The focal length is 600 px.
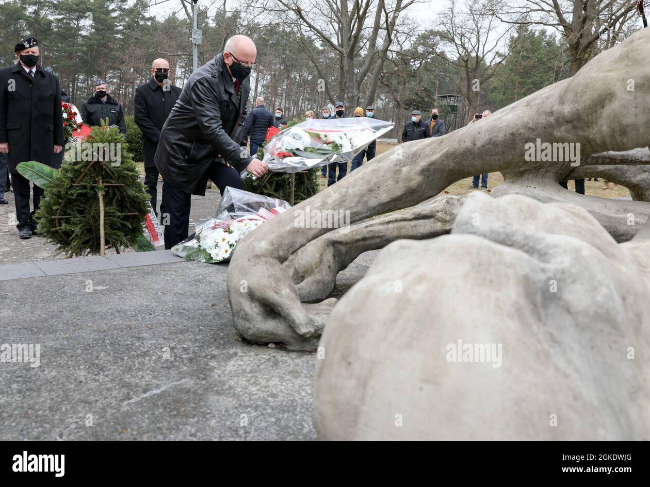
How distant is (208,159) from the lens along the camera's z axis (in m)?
4.49

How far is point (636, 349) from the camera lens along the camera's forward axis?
119 cm

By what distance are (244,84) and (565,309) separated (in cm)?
379

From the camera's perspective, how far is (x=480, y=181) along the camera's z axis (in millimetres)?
13080

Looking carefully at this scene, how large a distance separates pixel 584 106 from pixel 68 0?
39963mm

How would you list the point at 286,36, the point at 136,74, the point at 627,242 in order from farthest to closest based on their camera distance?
the point at 136,74 > the point at 286,36 > the point at 627,242

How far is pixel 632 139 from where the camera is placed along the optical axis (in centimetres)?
179

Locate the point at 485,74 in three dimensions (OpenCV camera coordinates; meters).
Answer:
(10.27, -10.78, 38.18)

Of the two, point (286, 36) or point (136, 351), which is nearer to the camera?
point (136, 351)

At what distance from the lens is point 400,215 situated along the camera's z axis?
2.87m

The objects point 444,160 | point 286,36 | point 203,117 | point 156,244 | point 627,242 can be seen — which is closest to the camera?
point 627,242

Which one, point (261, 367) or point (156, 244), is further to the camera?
point (156, 244)

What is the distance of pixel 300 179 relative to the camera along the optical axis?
624 centimetres

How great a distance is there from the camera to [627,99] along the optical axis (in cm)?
176

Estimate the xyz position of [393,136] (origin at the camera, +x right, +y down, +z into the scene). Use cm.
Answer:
(580, -906, 5066)

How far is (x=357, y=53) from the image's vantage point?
22.0m

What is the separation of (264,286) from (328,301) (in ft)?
1.40

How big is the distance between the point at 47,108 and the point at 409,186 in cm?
548

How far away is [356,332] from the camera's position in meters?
1.09

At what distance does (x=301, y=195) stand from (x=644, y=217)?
4223 millimetres

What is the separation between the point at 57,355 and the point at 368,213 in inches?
52.4

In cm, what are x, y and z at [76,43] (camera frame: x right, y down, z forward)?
(-1484, -1199, 3558)

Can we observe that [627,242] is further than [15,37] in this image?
No
